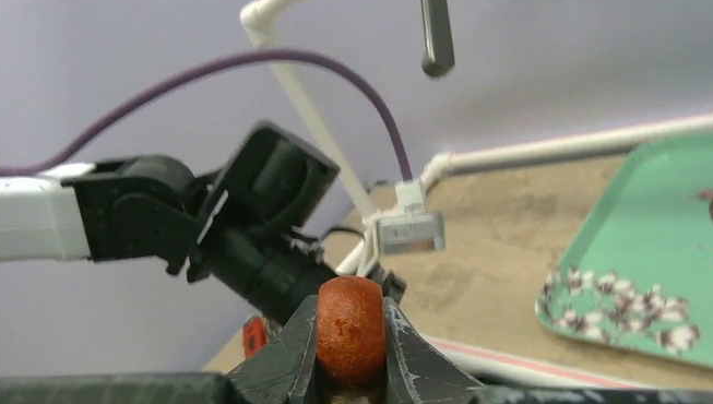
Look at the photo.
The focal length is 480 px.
Prompt: If you measured straight from the rounded orange-brown knob at [351, 342] to the spot at pixel [420, 51] with a ruler, what would you get?
A: 32.3 cm
B: 70.5 cm
Response: B

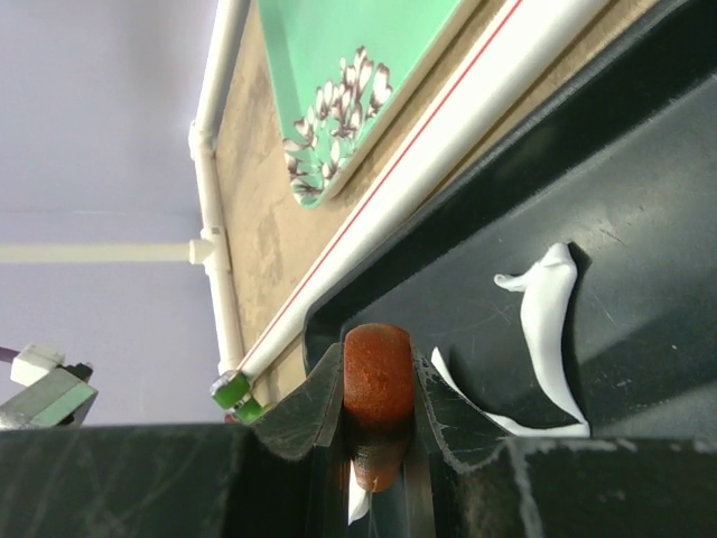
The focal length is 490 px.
Prompt: If you measured straight from the spot at pixel [517, 290] to the dough scrap at [550, 325] with a ruler, what would you get?
A: 2.3 cm
B: 1.1 cm
Response: A

